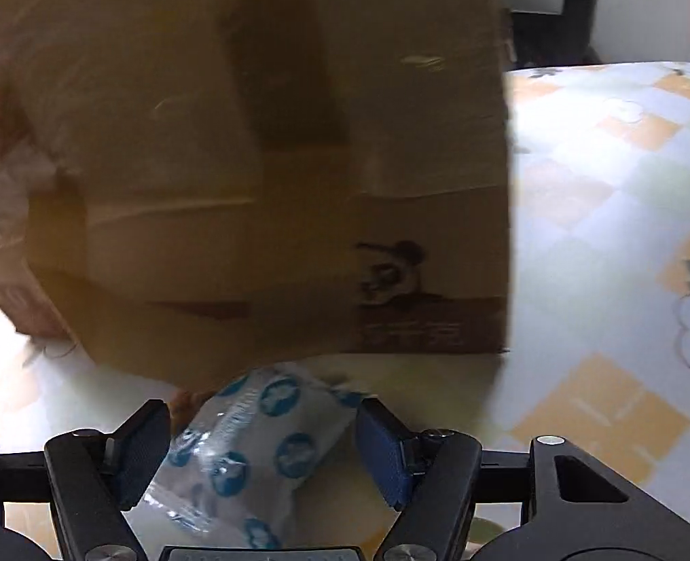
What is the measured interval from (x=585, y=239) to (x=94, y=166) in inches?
9.23

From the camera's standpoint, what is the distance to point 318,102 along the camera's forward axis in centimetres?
14.0

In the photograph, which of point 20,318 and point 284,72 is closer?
point 284,72

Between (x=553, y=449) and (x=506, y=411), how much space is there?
109mm

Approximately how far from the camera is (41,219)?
17.3 cm

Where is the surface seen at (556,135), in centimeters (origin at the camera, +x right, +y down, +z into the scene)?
(15.0, -10.1, 32.6)

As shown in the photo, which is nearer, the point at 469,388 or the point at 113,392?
the point at 469,388

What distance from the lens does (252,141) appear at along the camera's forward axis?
0.490ft

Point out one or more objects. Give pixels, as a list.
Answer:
- box (216, 121)

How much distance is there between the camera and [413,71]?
0.133 meters

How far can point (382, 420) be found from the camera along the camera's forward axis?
0.113 meters

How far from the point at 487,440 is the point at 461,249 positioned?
73 mm

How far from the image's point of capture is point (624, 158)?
29.4cm

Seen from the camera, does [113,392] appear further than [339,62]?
Yes

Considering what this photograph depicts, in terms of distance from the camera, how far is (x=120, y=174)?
160mm

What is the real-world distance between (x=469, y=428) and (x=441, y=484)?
0.117 meters

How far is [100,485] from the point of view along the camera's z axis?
0.070 metres

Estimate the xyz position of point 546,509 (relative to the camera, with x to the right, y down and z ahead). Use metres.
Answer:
(0.032, 0.034, 0.068)
